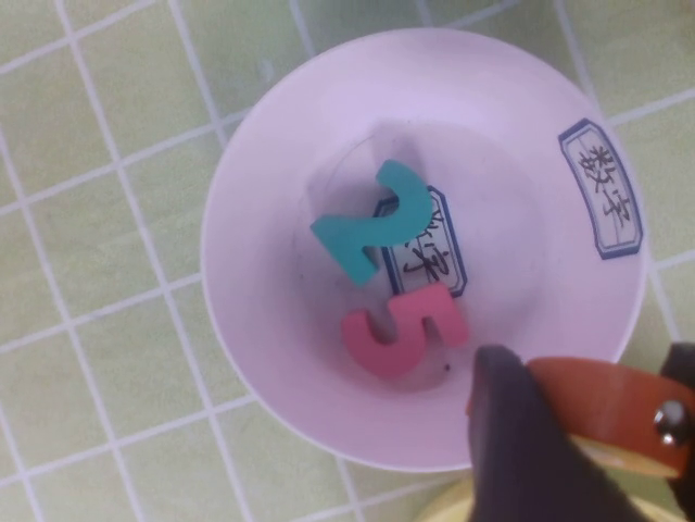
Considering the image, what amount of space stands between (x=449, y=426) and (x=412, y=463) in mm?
20

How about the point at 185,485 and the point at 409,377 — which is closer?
the point at 409,377

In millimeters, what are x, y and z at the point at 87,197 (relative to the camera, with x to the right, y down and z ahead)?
(-93, -26, 245)

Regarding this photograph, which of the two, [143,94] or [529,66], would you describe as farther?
[143,94]

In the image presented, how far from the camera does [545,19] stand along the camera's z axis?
0.713 feet

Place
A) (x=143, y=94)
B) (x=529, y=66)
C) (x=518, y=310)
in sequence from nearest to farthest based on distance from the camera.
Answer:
1. (x=529, y=66)
2. (x=518, y=310)
3. (x=143, y=94)

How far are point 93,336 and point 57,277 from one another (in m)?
0.03

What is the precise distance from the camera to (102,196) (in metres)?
0.24

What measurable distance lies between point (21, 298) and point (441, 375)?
160 mm

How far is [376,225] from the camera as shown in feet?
0.72

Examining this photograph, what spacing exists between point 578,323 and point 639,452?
10.5 centimetres

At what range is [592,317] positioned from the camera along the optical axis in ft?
0.62

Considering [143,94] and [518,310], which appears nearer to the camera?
[518,310]

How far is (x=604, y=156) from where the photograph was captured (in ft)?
0.58

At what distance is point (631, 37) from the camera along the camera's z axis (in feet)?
0.70

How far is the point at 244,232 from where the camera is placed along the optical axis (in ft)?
0.68

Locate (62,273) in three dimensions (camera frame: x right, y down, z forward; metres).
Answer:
(-0.104, 0.002, 0.248)

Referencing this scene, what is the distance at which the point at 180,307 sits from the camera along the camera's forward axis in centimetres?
24.2

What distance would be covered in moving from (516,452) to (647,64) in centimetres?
17.9

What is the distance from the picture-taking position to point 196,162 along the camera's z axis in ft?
0.78

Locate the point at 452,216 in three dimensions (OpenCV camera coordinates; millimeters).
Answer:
(39, -18, 225)

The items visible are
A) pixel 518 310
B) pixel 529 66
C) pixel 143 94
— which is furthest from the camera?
pixel 143 94

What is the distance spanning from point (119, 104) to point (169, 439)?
125mm
